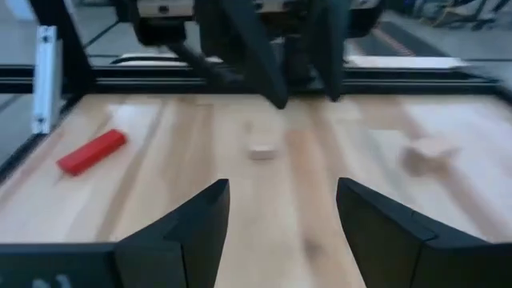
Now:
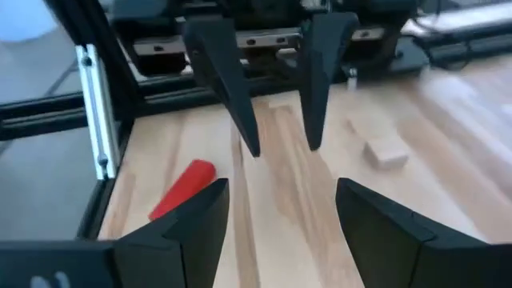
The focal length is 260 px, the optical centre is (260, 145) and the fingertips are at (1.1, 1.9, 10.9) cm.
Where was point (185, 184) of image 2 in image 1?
[95, 144]
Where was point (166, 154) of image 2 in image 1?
[97, 123]
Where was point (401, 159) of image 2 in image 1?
[270, 153]
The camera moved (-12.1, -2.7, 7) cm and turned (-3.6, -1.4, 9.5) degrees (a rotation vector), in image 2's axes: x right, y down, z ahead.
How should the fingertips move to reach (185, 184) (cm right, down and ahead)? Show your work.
Same point in image 1: (95, 144)
Lens distortion: small
With the camera's turn undone = (95, 144) rotated by (3.6, 1.4, -9.5) degrees = (105, 154)
Disparity in x = 105 − 185 = -80 px
Pixels from centre = 105 − 260 = -155 px
Depth = (focal length × move right − pixels from centre × move ahead) ÷ disparity = (260 × (-12.1) − (-155) × 7) ÷ (-80) = (-3146 − (-1085)) ÷ (-80) = -2061 ÷ (-80) = 25.8 cm
Right of the camera = (x − centre x) × depth ÷ focal length = (185 − 260) × 25.8 ÷ 260 = -7.4 cm
Down from the camera = (y − centre y) × depth ÷ focal length = (184 − 145) × 25.8 ÷ 260 = 3.9 cm
Offset = (right, down, depth) − fingertips = (-7.4, 3.9, 25.8) − (1.1, 1.9, 10.9) = (-8.5, 2.0, 14.9) cm
If I closed now, would that point be between the fingertips? no
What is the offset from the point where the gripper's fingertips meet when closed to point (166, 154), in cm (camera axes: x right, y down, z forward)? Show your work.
Same point in image 1: (97, 123)
Lens distortion: small
With the camera's turn undone = (97, 123) rotated by (3.6, 1.4, -9.5) degrees = (102, 133)
Disparity in x = 102 − 166 = -64 px
Pixels from centre = 102 − 260 = -158 px
Depth = (focal length × move right − pixels from centre × move ahead) ÷ disparity = (260 × (-12.1) − (-158) × 7) ÷ (-64) = (-3146 − (-1106)) ÷ (-64) = -2040 ÷ (-64) = 31.9 cm
Right of the camera = (x − centre x) × depth ÷ focal length = (166 − 260) × 31.9 ÷ 260 = -11.5 cm
Down from the camera = (y − centre y) × depth ÷ focal length = (154 − 145) × 31.9 ÷ 260 = 1.1 cm
Offset = (right, down, depth) − fingertips = (-11.5, 1.1, 31.9) − (1.1, 1.9, 10.9) = (-12.6, -0.8, 21.0) cm
If I closed now, would that point be between the fingertips? no
